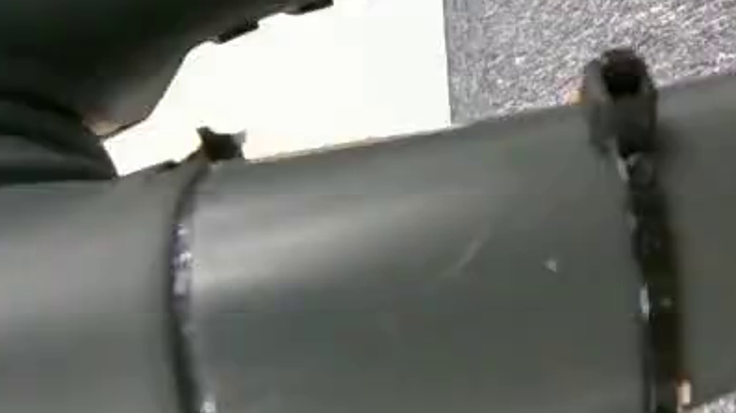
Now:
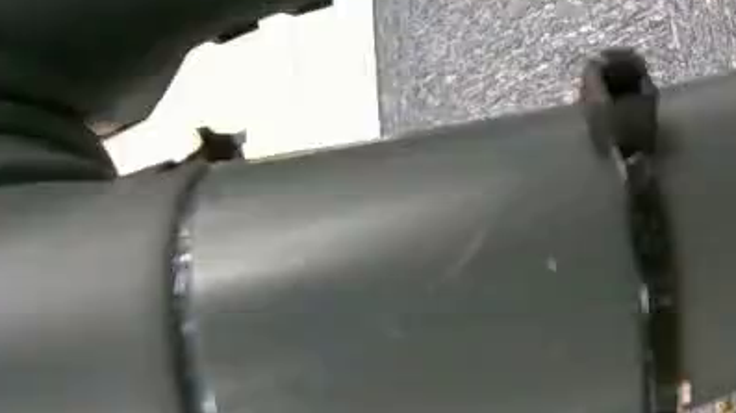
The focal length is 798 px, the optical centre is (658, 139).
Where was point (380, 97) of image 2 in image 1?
[451, 78]
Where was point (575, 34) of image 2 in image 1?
[646, 14]
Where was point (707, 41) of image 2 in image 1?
out of view
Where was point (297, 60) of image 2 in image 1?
[369, 43]
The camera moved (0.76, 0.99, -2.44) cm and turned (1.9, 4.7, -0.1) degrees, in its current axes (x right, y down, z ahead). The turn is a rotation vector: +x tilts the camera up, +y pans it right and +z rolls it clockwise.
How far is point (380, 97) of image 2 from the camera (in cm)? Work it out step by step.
In image 1: (451, 78)
Lens distortion: small
Without the rotation = (451, 78) rotated by (-1.9, -4.7, 0.1) degrees = (380, 103)
Disparity in y = 103 - 97 = 6 px, too small to triangulate
Depth ~ 110.5 cm
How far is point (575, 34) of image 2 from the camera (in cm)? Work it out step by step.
In image 1: (646, 14)
Lens distortion: small
Without the rotation = (646, 14) rotated by (-1.9, -4.7, 0.1) degrees = (581, 40)
Disparity in x = 581 - 575 = 6 px, too small to triangulate
Depth ~ 84.9 cm
